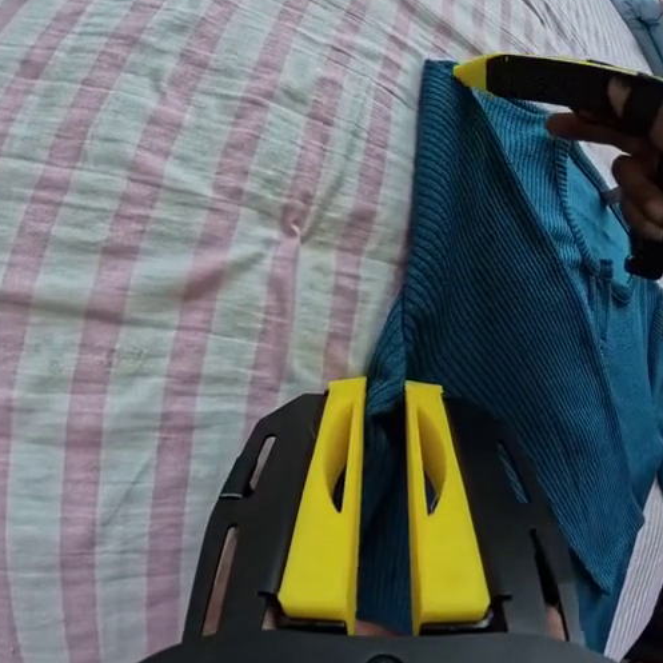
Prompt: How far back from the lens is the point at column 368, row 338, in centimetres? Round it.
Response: 21 centimetres.

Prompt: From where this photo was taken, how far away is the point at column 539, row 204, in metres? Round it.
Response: 0.28 metres.

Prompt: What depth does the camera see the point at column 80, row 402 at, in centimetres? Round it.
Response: 13 centimetres.

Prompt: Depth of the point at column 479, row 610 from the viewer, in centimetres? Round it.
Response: 5 centimetres.

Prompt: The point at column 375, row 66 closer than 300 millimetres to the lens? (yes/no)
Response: Yes.

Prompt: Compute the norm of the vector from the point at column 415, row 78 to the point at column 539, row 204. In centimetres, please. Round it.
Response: 15 centimetres.

